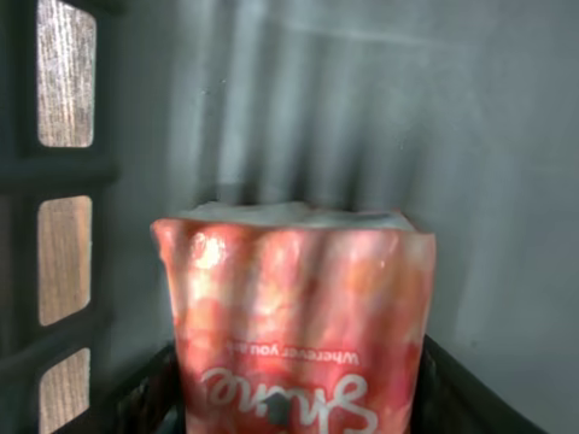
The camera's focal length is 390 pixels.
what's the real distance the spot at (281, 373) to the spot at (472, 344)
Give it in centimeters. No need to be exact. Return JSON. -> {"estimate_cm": 5}
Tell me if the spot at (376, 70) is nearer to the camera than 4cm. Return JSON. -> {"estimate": false}
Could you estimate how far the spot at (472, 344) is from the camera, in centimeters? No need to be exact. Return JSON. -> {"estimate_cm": 9}
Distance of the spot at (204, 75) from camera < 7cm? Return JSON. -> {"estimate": false}
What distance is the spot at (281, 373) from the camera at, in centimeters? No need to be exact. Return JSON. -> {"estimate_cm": 8}
